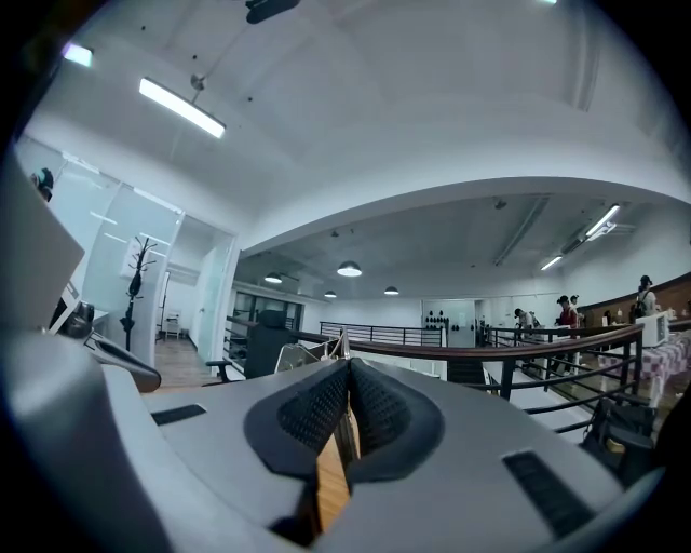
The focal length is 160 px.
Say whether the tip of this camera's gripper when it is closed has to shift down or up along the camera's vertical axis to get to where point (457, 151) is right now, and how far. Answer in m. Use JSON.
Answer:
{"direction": "up", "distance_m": 1.280}

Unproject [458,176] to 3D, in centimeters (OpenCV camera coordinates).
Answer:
(93.4, -88.7, 112.5)

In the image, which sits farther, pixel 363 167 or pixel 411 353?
pixel 363 167

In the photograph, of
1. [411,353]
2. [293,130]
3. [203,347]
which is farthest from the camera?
[203,347]

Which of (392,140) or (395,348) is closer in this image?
(395,348)

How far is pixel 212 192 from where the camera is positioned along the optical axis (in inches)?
90.73

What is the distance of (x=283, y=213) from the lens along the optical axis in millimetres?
2369

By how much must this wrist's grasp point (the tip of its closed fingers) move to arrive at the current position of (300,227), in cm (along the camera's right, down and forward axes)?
(-63.2, -73.4, 193.3)

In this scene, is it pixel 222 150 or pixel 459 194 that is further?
pixel 222 150

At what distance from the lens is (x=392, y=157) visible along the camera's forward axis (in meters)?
1.548

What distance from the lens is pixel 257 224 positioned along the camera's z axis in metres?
2.838

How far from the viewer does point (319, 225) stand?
6.475 ft

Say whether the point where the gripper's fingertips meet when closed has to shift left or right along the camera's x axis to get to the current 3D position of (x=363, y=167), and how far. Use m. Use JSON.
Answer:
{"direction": "right", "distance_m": 0.168}

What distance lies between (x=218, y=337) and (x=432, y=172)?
383.0 cm

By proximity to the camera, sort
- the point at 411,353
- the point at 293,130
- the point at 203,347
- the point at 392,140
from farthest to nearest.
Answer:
the point at 203,347
the point at 293,130
the point at 392,140
the point at 411,353

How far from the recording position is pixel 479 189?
111.9 cm

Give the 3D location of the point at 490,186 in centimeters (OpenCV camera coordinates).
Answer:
(122.8, -81.4, 105.2)

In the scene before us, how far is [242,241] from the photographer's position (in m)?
2.847

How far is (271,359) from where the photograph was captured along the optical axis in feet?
4.369

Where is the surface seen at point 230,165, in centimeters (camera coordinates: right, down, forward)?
(-239.3, -228.7, 247.3)

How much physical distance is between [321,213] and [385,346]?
158.9cm

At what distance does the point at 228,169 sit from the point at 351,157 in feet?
8.585

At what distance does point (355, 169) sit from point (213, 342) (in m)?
3.503

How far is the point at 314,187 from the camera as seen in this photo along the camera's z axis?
2104 millimetres

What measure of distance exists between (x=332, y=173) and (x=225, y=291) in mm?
2647

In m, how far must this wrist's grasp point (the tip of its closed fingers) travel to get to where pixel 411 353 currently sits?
1.107

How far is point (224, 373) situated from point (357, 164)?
2745 mm
